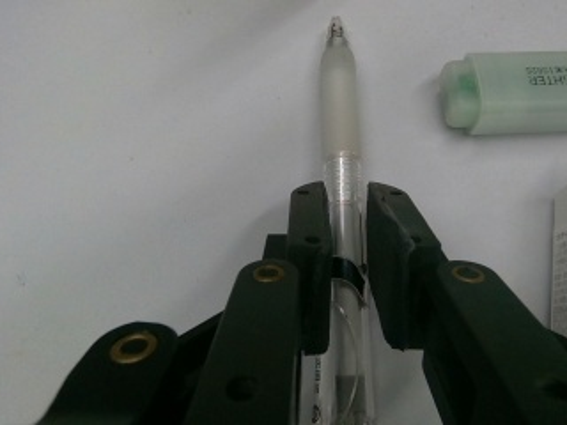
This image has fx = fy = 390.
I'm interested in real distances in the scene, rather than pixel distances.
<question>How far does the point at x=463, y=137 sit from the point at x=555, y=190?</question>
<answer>The direct distance between the point at x=555, y=190 and the point at x=463, y=137 works out to 3.2 centimeters.</answer>
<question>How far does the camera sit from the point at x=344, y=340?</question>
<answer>The point at x=344, y=340 lies at roughly 8.7 centimeters from the camera.</answer>
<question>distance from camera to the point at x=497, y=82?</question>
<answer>From where the picture was taken, the point at x=497, y=82 is about 10.7 centimeters away.</answer>
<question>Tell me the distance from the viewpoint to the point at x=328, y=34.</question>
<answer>The point at x=328, y=34 lies at roughly 13.6 centimeters from the camera.</answer>
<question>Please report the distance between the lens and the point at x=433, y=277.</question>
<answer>The point at x=433, y=277 is at a depth of 7.1 centimeters.</answer>
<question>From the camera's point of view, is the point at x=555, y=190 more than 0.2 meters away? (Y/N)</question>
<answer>N</answer>
